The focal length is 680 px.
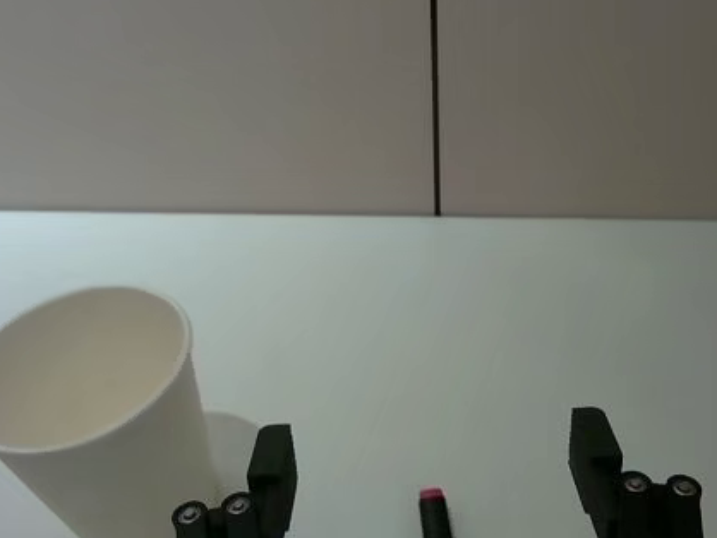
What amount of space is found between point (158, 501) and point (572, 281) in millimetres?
286

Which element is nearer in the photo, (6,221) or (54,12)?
(54,12)

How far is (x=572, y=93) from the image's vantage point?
421mm

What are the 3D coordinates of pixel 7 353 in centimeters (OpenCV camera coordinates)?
(-14.4, 3.5, 29.2)

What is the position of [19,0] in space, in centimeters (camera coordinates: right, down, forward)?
(-21.4, -17.1, 43.8)

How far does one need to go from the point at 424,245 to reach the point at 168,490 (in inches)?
9.93

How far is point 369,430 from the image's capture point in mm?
381

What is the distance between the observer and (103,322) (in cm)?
31.6

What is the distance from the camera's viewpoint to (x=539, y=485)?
34.7 cm

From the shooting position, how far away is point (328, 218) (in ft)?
1.705

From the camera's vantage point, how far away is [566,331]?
41.6 centimetres

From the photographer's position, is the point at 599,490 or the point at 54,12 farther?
the point at 54,12

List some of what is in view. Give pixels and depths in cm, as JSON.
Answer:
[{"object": "red-tipped pen", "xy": [433, 521], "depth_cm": 32.1}]

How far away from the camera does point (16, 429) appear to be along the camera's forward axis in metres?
0.285

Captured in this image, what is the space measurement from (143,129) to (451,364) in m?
0.275

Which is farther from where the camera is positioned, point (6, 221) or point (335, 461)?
point (6, 221)

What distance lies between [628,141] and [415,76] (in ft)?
0.491

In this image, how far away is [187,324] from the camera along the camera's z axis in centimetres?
29.1
